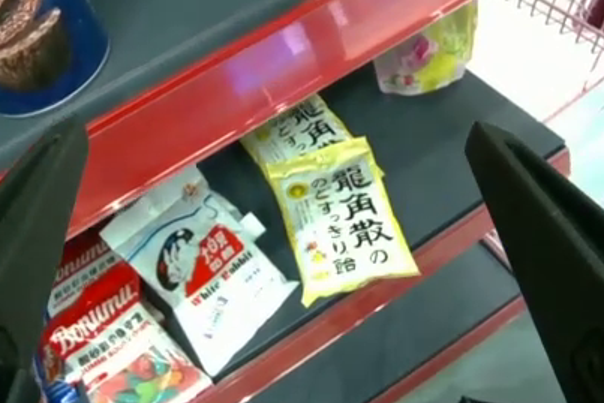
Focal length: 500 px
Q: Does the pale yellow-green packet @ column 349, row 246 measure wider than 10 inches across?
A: No
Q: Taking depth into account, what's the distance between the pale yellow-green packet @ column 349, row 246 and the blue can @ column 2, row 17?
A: About 46.3 centimeters
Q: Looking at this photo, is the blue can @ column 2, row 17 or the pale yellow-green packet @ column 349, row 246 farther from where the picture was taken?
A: The pale yellow-green packet
